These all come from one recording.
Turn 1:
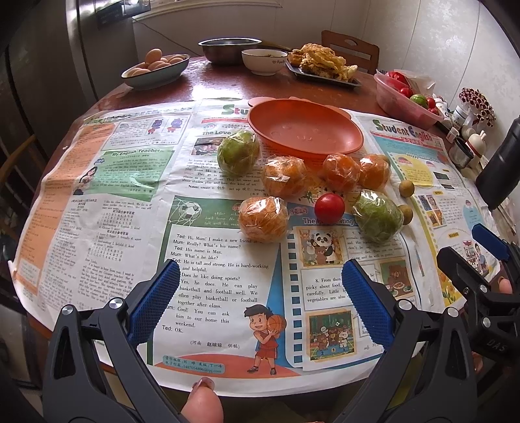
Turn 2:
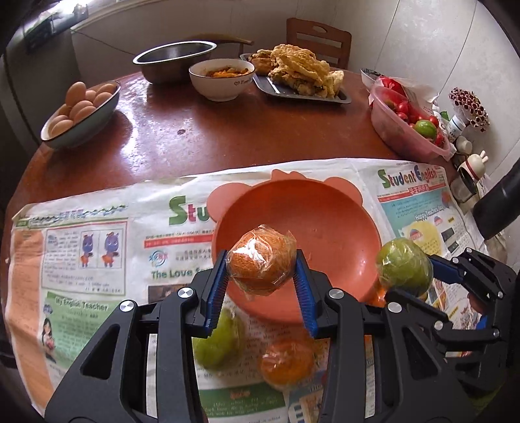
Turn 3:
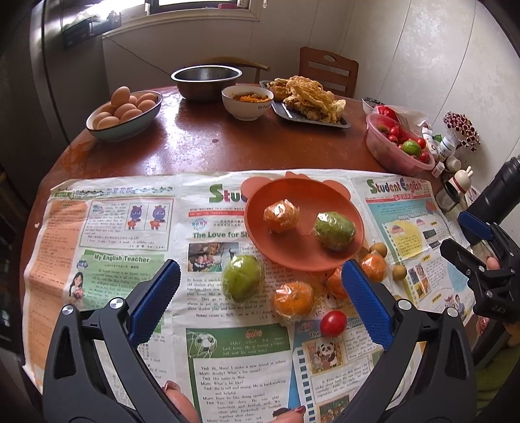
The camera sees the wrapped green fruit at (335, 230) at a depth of nine inches.
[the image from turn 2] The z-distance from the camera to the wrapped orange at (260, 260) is four inches.
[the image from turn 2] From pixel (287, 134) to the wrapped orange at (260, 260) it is nine inches.
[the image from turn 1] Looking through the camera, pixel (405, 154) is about eleven inches away.
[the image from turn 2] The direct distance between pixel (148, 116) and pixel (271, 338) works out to fourteen inches.
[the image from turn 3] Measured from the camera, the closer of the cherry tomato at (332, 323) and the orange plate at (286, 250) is the cherry tomato.
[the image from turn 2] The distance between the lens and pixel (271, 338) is six inches.
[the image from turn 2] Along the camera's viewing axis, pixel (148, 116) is eleven inches out.
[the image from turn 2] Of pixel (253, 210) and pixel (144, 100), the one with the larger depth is pixel (144, 100).
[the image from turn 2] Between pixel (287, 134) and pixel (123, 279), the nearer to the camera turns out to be pixel (123, 279).
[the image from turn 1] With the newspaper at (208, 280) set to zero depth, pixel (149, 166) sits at three inches.
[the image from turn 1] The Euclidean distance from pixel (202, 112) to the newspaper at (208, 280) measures ten inches.
